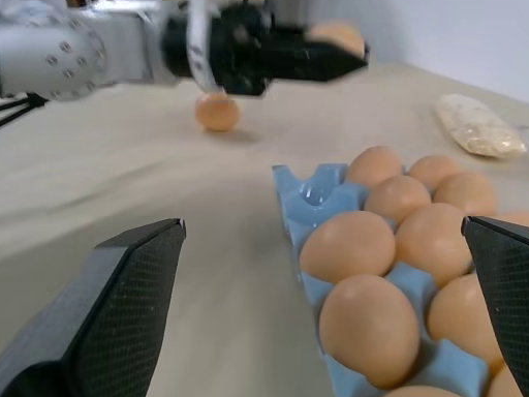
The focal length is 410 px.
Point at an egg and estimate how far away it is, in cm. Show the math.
Position in the image: (369, 324)
Opposite edges: (328, 297), (415, 356)
Apparent size = √((415 - 328)² + (356 - 297)²) = 105 px
Physical size ≈ 4.2 cm
Depth = focal length × physical size / apparent size = 410 × 4.2 / 105 = 16.4 cm
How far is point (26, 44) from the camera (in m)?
0.240
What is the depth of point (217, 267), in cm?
24.6
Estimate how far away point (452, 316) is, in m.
0.179
